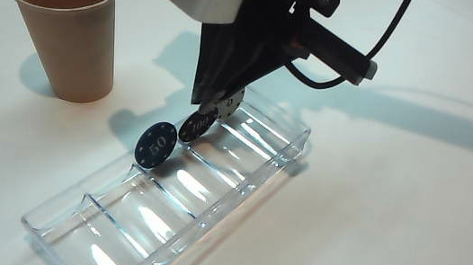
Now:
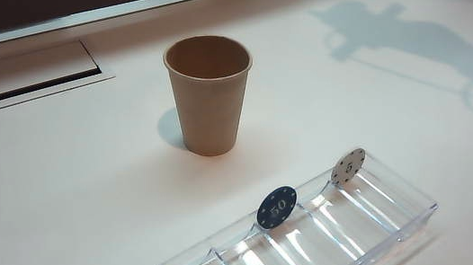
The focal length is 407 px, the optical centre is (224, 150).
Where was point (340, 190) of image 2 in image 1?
[222, 125]
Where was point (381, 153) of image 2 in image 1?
[260, 84]
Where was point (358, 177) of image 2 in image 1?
[240, 110]
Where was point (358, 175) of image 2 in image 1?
[240, 109]
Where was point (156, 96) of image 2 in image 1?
[16, 41]
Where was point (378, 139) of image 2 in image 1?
hidden
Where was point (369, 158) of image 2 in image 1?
[248, 90]
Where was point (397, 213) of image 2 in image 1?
[275, 140]
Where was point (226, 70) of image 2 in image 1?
out of view
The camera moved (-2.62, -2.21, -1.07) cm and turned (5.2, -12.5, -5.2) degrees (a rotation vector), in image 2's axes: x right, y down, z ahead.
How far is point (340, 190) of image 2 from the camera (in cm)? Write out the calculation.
Match in image 1: (222, 125)
Lens distortion: small
Without the rotation = (222, 125) rotated by (-5.2, 12.5, 5.2) degrees = (313, 166)
Shift in x = 313 - 340 = -27 px
Pixels from centre = 313 - 224 = 89 px
Depth = (focal length * move right - pixels from centre * move ahead) / shift = (407 * (-2.62) - 89 * (-1.07)) / (-27) = (-1066.34 - (-95.23)) / (-27) = -971.11 / (-27) = 36.0 cm
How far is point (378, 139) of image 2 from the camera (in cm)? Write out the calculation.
Match in image 1: hidden, so can't triangulate
Depth ≈ 40.3 cm
